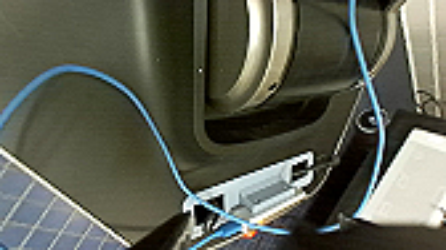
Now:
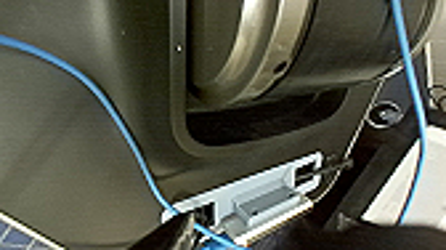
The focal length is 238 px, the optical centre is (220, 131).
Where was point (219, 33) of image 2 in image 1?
[231, 60]
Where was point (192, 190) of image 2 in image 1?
[207, 183]
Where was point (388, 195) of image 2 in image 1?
[381, 195]
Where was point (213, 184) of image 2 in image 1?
[223, 179]
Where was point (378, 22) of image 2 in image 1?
[344, 48]
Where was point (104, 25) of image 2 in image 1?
[144, 54]
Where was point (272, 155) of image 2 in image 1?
[270, 153]
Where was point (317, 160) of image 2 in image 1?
[309, 159]
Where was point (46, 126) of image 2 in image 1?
[101, 131]
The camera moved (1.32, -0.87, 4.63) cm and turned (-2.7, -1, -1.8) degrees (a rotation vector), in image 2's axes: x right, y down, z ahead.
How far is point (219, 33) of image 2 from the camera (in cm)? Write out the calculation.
Same point in image 1: (231, 60)
Lens distortion: small
With the camera's turn undone = (231, 60) rotated by (2.7, 1, 1.8) degrees = (238, 48)
Parallax in x = 238 - 219 = 19 px
Pixels from centre = 238 - 220 = 18 px
Depth = (focal length * move right - pixels from centre * move ahead) / parallax = (238 * 1.32 - 18 * 4.63) / 19 = (314.16 - 83.34) / 19 = 230.82 / 19 = 12.1 cm
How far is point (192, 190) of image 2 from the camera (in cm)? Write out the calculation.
Same point in image 1: (207, 183)
Lens distortion: small
With the camera's turn undone = (207, 183) rotated by (2.7, 1, 1.8) degrees = (210, 171)
Parallax in y = 171 - 190 = -19 px
Pixels from centre = 171 - 131 = 40 px
Depth = (focal length * move down - pixels from centre * move ahead) / parallax = (238 * (-0.87) - 40 * 4.63) / (-19) = (-207.06 - 185.2) / (-19) = -392.26 / (-19) = 20.6 cm
